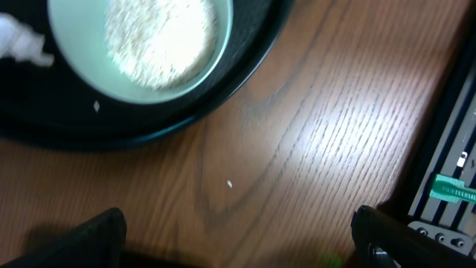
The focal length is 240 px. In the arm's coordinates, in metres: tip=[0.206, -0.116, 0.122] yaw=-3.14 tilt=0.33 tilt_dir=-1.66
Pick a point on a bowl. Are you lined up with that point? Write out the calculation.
Bowl: at (76, 16)
Spot straight below the gripper: (234, 152)
Error right in the image ≈ -0.115 m
Error up in the image ≈ 0.106 m
Image right, in the arm's axes = (cos(yaw), sin(yaw)) = (cos(-3.14), sin(-3.14)) = (-1.000, -0.002)
Image up, in the arm's axes = (-sin(yaw), cos(yaw)) = (0.002, -1.000)
Move = error right × image right + error up × image up = -0.115 × (-1.000, -0.002) + 0.106 × (0.002, -1.000) = (0.115, -0.106) m
New position = tip + move = (0.206, -0.116) + (0.115, -0.106) = (0.321, -0.222) m
Distance to move = √(0.115² + (-0.106)²) = 0.156 m
Lined up (within 0.02 m)? 0.156 ≥ 0.02, so no
